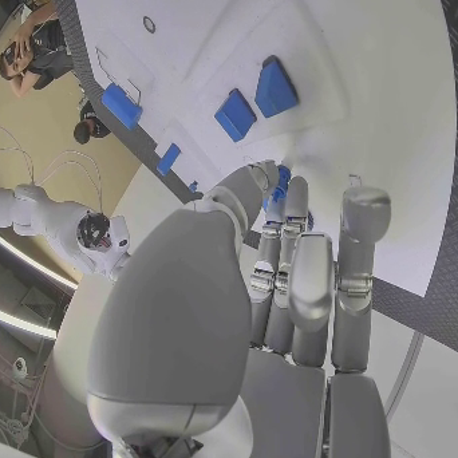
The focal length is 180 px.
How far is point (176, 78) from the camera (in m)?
0.13
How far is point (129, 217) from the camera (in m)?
1.59
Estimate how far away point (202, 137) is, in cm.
18.8
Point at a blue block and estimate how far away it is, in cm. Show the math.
Position in the image: (236, 117)
Endpoints: (225, 102), (247, 131)
Size in the image = √((247 - 225)² + (131 - 102)²) = 36 px
Physical size ≈ 2.0 cm
Distance from the camera = focal length × physical size / size in the image = 180 × 2.0 / 36 = 10.0 cm
